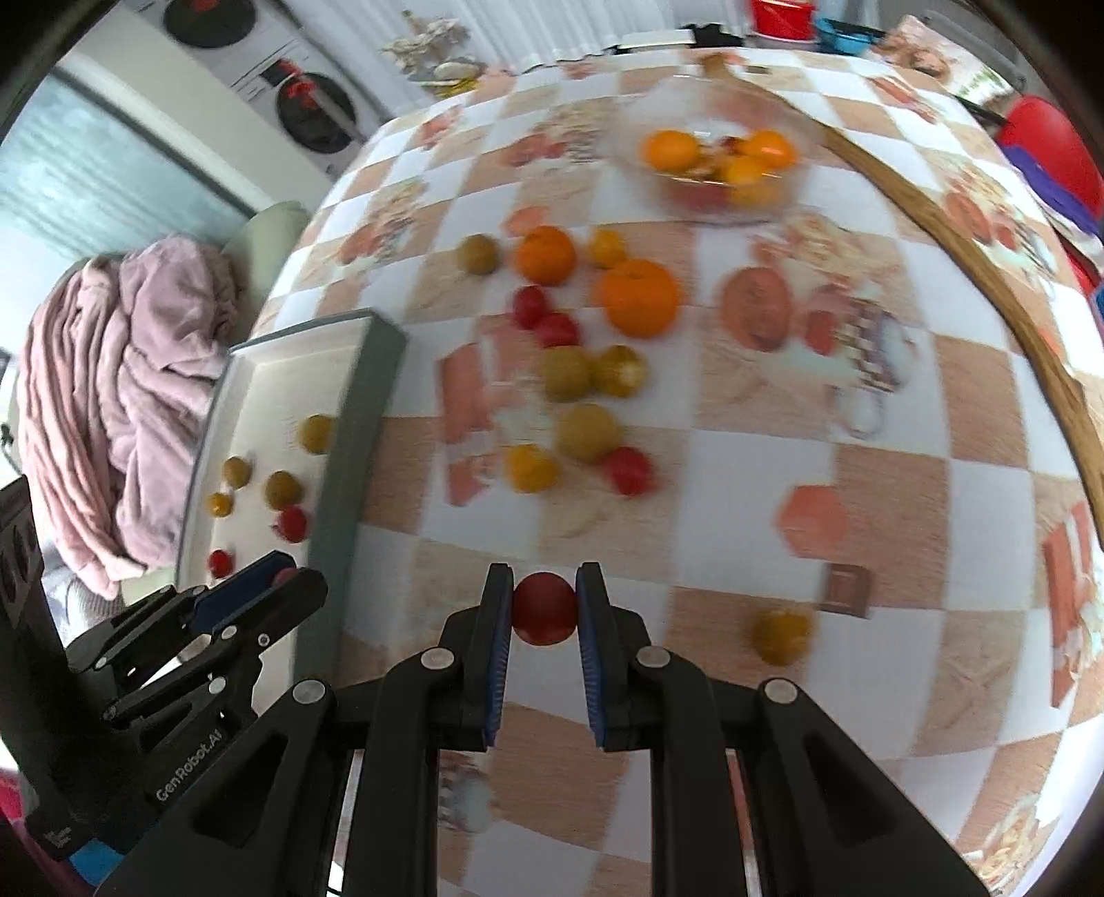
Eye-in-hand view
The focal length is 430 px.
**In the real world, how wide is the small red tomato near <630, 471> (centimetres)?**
About 1.7 cm.

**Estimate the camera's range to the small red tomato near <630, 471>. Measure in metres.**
Around 0.164 m.

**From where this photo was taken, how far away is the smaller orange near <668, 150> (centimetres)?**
Around 18.6 cm.

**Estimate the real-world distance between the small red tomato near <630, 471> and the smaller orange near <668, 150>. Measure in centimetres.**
approx 19.1 cm

